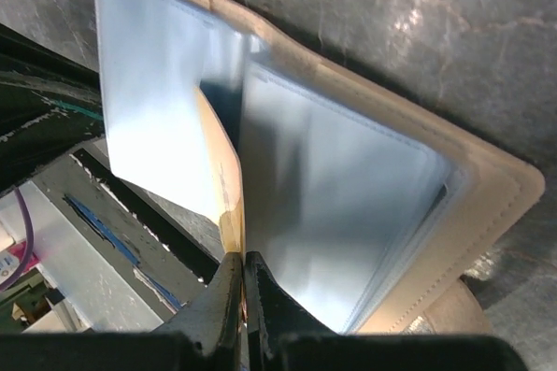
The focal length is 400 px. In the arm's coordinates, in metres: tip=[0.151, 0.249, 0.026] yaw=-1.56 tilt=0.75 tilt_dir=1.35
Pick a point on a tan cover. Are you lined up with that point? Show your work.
Tan cover: at (507, 182)
Spot straight below the gripper: (281, 229)
Offset right in the picture: about 0.064 m
Offset up in the picture: about 0.058 m
Picture right, in the arm's axes = (cos(yaw), sin(yaw)) = (cos(-1.56), sin(-1.56)) = (0.011, -1.000)
Picture up, in the arm's axes = (-sin(yaw), cos(yaw)) = (1.000, 0.011)
Move = offset right * picture right + offset up * picture up = 0.064 * (0.011, -1.000) + 0.058 * (1.000, 0.011) = (0.059, -0.063) m
Target = tip + move = (0.151, 0.249) + (0.059, -0.063) = (0.210, 0.186) m
Distance to move = sqrt(0.059^2 + (-0.063)^2) = 0.086 m
Lined up (within 0.02 m)? 0.086 >= 0.02, so no
